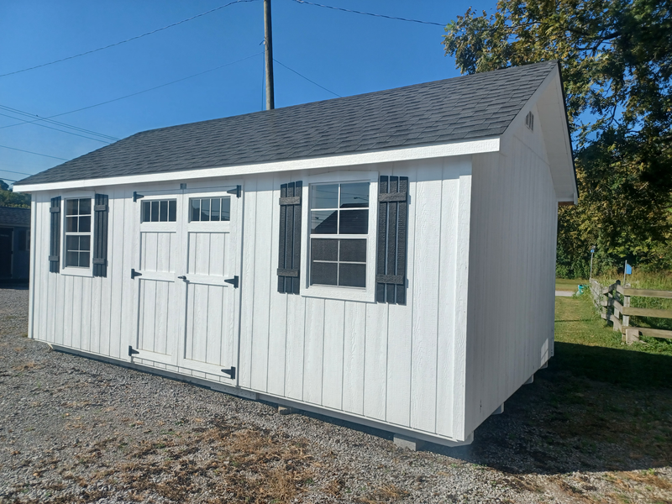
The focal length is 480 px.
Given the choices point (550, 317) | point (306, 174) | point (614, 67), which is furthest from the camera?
point (614, 67)

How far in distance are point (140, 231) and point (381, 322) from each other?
3659 millimetres

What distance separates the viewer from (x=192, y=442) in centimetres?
420

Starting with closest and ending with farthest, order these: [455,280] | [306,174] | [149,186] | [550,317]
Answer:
[455,280] → [306,174] → [149,186] → [550,317]

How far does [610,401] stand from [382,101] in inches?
182

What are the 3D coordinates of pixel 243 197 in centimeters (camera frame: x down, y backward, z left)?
(-60, -536, 103)

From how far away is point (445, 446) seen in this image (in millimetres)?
4324

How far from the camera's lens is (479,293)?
4.14 m

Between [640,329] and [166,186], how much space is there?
27.6ft

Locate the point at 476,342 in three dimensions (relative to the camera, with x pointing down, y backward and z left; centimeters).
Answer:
(77, -412, -121)

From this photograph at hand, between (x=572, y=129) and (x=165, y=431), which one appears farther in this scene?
(x=572, y=129)

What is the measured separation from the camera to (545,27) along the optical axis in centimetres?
1060

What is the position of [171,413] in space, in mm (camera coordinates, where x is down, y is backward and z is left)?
(1659, -4934, 1685)

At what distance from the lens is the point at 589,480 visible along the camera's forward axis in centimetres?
373

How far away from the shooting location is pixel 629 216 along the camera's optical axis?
11.4 metres

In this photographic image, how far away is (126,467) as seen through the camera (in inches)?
145

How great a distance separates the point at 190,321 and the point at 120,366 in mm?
1794

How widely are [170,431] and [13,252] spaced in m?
20.9

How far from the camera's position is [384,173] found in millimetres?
4328

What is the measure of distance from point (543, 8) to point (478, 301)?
9.75 m

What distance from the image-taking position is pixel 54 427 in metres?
4.47

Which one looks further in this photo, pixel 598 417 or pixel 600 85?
pixel 600 85

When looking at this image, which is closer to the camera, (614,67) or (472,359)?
(472,359)
